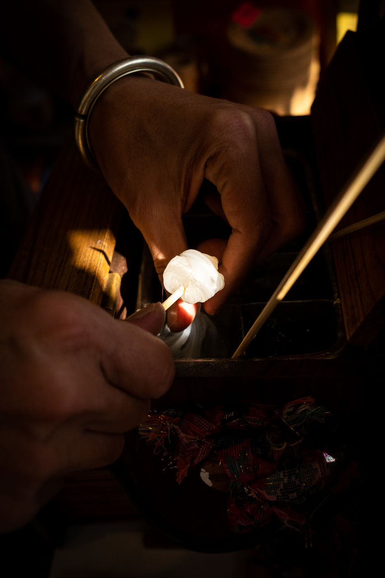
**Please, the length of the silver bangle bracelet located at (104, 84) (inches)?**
2.8

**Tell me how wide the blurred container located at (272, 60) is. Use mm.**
133

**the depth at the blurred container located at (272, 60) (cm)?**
68.4

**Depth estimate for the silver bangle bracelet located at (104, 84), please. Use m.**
0.312

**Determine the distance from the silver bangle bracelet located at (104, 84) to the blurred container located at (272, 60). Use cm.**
45.0

